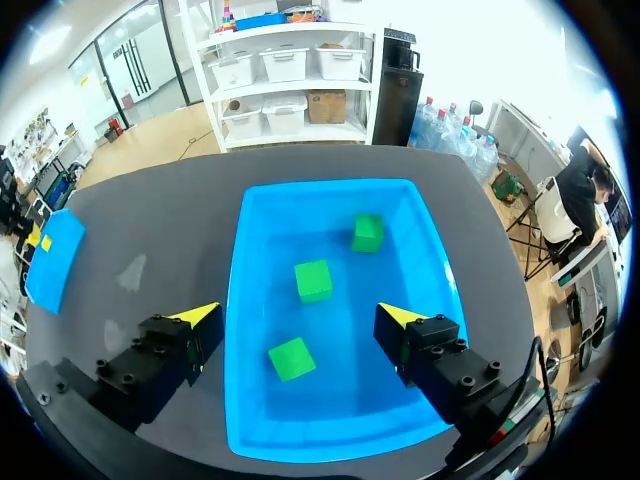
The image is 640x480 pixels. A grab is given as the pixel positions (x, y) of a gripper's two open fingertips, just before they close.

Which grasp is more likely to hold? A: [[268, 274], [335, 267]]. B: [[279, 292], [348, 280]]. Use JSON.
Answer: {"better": "B", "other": "blocked"}

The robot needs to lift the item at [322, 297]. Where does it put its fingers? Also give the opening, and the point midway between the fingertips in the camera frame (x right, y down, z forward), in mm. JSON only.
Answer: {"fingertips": [[287, 292], [339, 280]], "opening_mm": 52, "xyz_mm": [6, 53, 205]}

